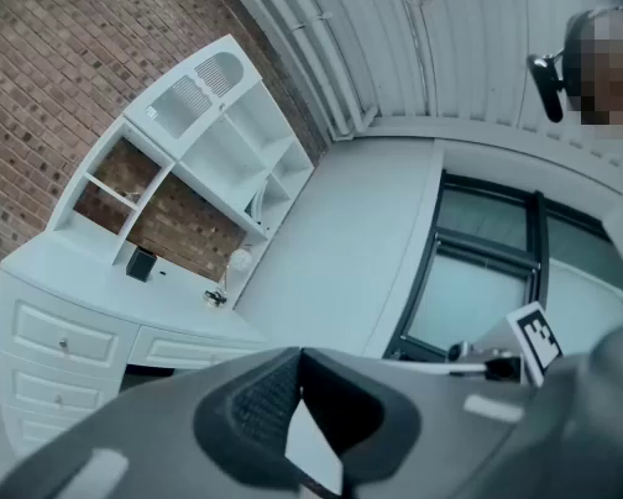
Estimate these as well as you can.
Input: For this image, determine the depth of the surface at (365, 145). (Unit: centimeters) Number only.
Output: 175.0
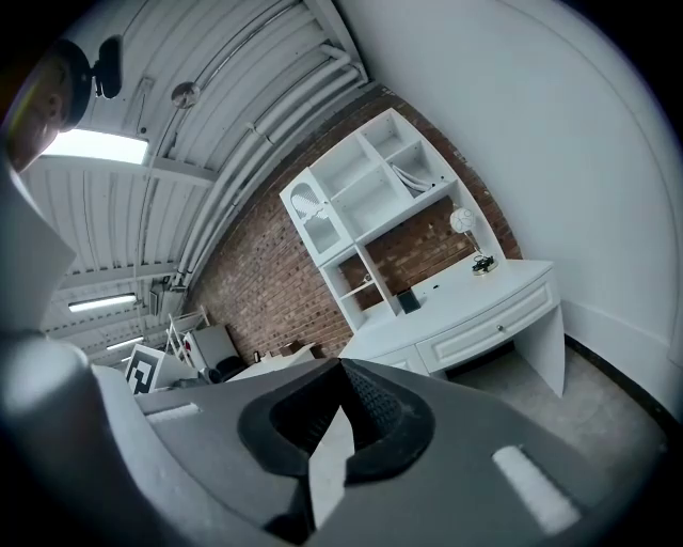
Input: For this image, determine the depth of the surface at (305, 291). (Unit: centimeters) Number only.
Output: 151.8
